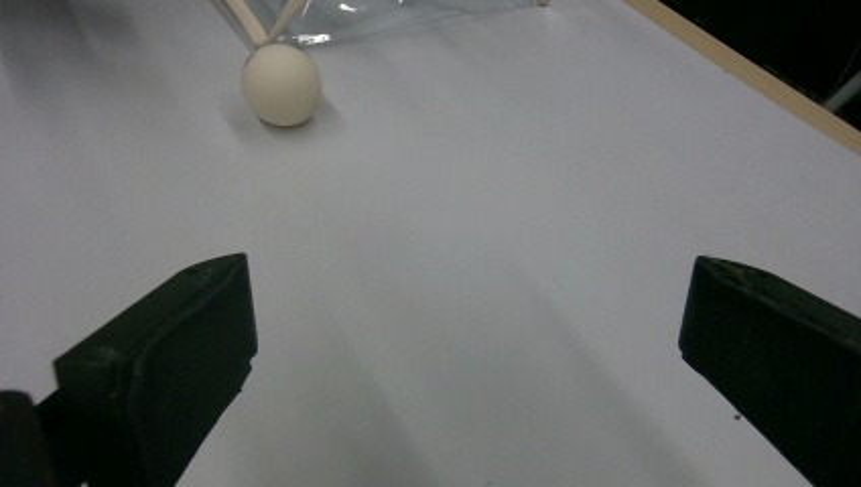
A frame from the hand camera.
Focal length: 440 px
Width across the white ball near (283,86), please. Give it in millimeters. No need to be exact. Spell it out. thirty-seven millimetres
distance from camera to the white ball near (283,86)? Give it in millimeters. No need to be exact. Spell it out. two hundred eleven millimetres
